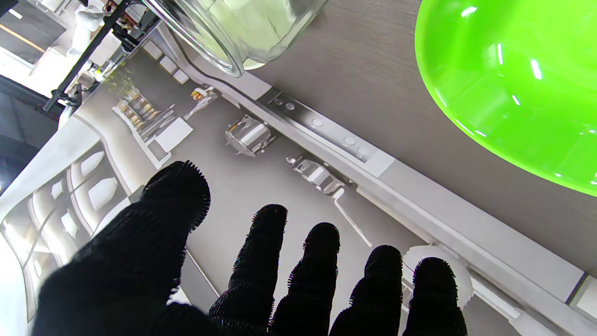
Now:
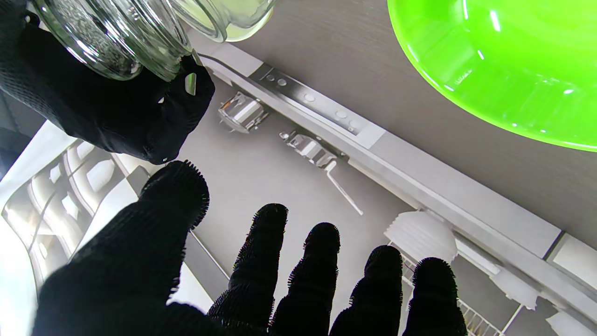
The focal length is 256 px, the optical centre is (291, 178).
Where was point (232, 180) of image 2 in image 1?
[236, 204]
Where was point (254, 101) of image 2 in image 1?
[262, 124]
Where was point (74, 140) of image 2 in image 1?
[79, 155]
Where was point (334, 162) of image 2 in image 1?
[341, 190]
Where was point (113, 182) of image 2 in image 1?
[115, 201]
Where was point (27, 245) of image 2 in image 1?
[22, 261]
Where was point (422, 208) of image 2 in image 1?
[434, 242]
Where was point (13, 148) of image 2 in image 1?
[20, 159]
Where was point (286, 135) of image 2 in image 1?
[293, 160]
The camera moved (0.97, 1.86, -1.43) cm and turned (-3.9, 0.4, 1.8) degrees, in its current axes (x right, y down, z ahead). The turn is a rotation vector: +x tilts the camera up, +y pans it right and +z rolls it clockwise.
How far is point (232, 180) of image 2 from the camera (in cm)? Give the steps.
Match in image 1: (236, 204)
Lens distortion: small
Corrected for the turn = (236, 204) rotated by (3.9, -0.4, -1.8) degrees = (235, 188)
Parallax in y = 188 - 180 = 8 px, too small to triangulate
Depth by eye ≈ 59.7 cm
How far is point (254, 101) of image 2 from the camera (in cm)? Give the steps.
Match in image 1: (262, 124)
Lens distortion: small
Corrected for the turn = (262, 124) rotated by (3.9, -0.4, -1.8) degrees = (258, 106)
Parallax in y = 106 - 101 = 5 px, too small to triangulate
Depth by eye ≈ 67.9 cm
